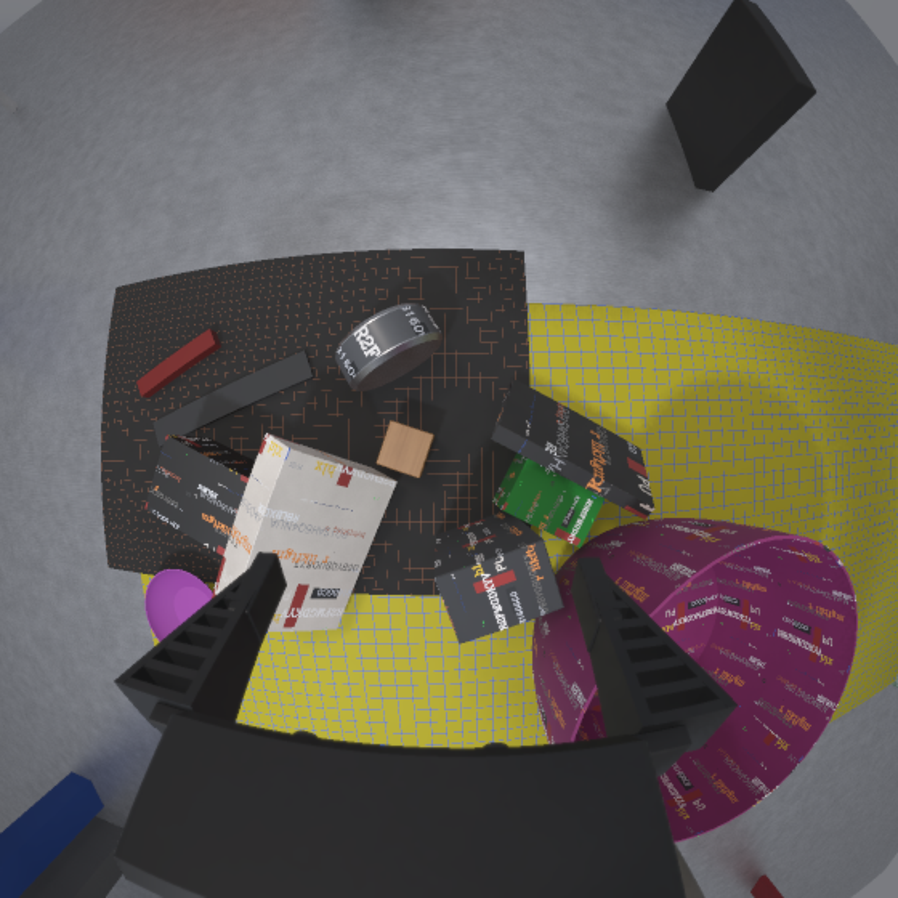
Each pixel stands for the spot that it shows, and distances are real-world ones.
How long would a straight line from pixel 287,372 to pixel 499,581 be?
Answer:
about 27 centimetres
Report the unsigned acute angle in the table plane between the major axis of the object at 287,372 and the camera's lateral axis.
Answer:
about 20 deg
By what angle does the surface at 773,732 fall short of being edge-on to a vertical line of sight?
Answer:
about 1 deg
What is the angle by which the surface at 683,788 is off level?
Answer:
about 88 deg
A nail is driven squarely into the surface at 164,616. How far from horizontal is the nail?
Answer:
about 50 deg
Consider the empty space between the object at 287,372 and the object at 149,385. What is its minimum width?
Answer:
about 3 centimetres
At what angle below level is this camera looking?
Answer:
about 89 deg
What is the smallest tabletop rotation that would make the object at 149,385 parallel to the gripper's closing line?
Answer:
about 28 deg
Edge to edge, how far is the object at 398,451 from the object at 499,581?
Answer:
about 5 centimetres
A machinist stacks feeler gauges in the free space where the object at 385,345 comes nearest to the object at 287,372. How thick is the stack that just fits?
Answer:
about 4 centimetres
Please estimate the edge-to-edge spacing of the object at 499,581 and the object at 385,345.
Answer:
about 14 centimetres
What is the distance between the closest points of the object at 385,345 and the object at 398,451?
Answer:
about 3 centimetres
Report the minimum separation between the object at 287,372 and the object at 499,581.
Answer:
about 18 centimetres
